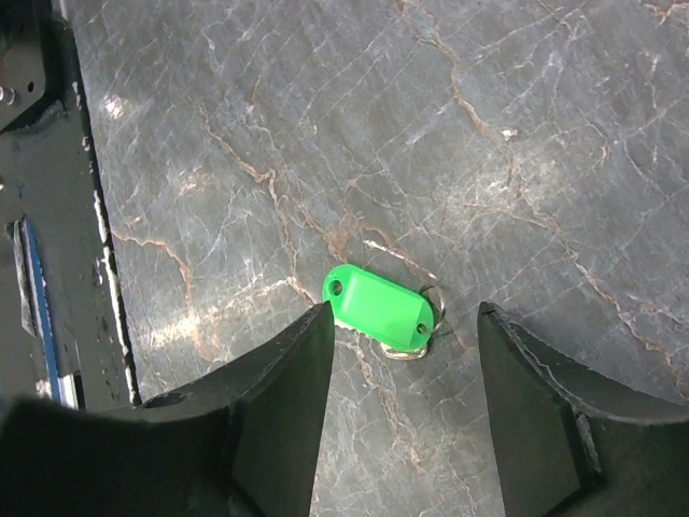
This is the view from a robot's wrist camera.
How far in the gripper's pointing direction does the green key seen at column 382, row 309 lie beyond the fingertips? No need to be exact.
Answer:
0.01 metres along the approach axis.
